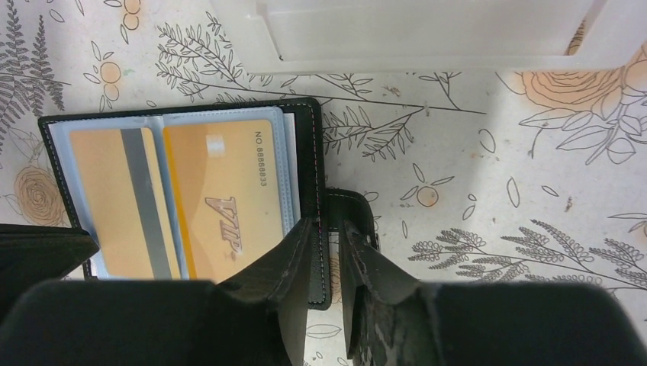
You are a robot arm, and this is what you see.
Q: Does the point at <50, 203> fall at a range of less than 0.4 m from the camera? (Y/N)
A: Y
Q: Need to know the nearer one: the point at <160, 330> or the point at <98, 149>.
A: Going with the point at <160, 330>.
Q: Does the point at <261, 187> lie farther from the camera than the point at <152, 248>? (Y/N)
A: N
